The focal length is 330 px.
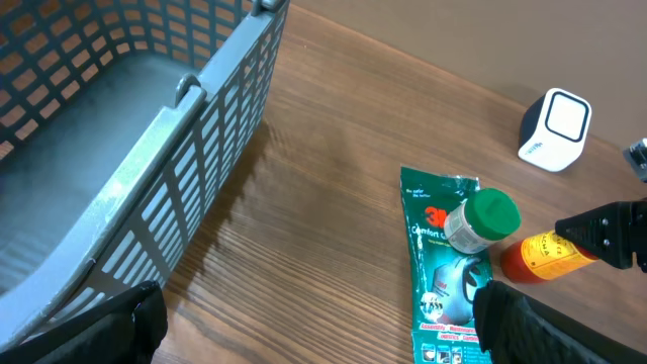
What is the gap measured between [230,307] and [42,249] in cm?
21.8

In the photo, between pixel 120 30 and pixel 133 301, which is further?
pixel 120 30

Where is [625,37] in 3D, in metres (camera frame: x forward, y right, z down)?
(0.539, 0.497, -0.239)

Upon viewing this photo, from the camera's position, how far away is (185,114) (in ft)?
0.647

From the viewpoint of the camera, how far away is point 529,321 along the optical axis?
0.075 meters

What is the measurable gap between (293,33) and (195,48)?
22.2 cm

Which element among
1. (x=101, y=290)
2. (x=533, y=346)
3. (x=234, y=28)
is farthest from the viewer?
(x=234, y=28)

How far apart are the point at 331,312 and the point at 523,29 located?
1.920ft

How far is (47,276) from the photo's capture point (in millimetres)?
147

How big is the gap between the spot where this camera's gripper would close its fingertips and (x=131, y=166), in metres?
0.138

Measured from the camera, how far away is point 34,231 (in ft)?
1.209

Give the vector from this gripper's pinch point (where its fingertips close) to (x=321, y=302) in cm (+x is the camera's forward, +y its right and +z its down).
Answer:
(31.4, -0.3, 11.6)

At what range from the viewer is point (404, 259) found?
461mm

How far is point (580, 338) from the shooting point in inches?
2.44

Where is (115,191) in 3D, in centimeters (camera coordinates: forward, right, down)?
(16.9, -10.9, 0.5)

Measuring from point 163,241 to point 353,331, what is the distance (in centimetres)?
24.8

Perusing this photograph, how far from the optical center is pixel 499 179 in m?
0.574

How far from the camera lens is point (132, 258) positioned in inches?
8.89

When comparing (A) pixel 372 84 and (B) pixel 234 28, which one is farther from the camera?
(A) pixel 372 84

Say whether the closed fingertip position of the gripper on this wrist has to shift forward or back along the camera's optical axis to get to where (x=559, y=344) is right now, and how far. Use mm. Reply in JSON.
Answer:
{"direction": "back", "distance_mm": 30}

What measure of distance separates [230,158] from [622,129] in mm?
772

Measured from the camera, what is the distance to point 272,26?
28.8 centimetres

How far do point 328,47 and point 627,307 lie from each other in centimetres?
66.8

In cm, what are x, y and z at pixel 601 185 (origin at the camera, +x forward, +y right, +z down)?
(62.3, 52.9, 0.6)

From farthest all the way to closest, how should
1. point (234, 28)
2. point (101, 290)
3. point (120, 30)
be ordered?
point (120, 30), point (234, 28), point (101, 290)

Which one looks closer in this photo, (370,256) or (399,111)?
(370,256)

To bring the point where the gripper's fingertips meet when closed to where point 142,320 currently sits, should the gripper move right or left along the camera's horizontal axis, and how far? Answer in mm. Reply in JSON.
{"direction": "left", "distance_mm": 47}
